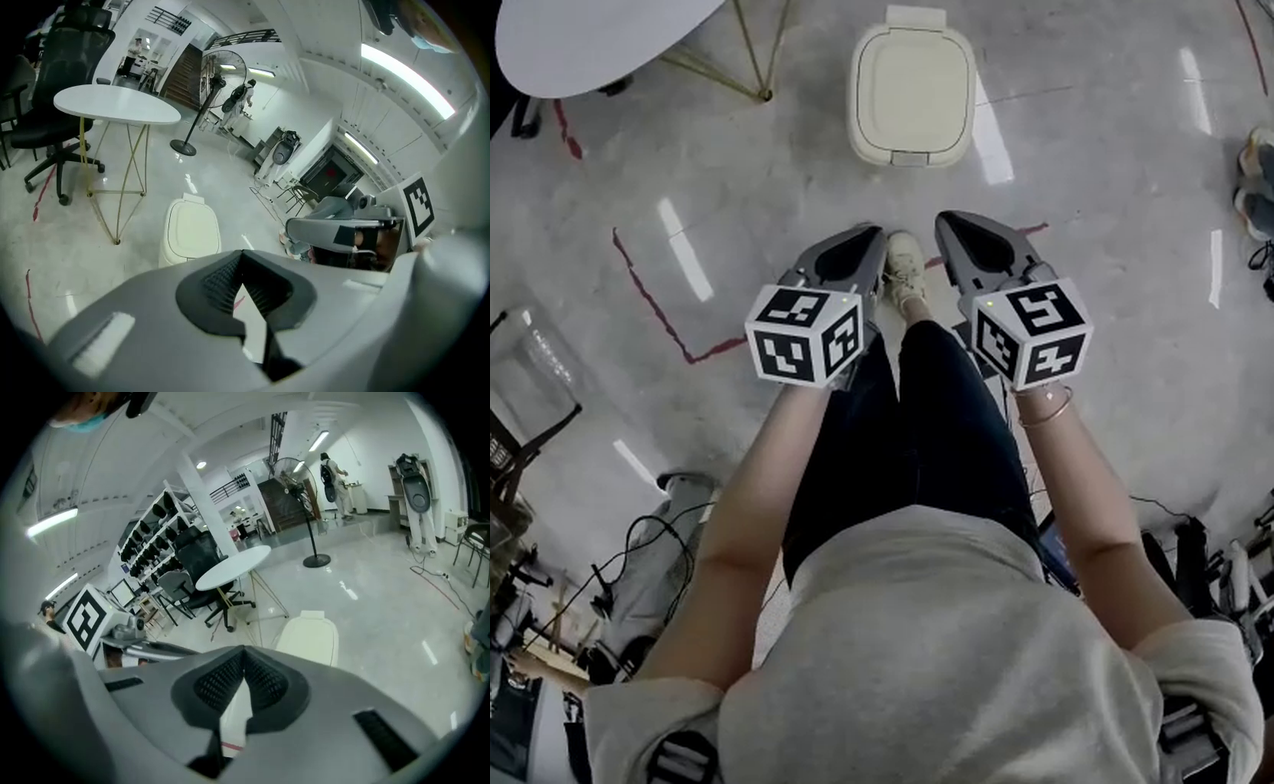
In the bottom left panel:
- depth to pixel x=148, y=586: 7 feet.
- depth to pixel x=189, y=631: 5 feet.
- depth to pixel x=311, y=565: 5 feet.
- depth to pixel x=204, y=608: 6 feet.
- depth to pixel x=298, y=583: 4 feet.
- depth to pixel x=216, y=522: 6 feet.
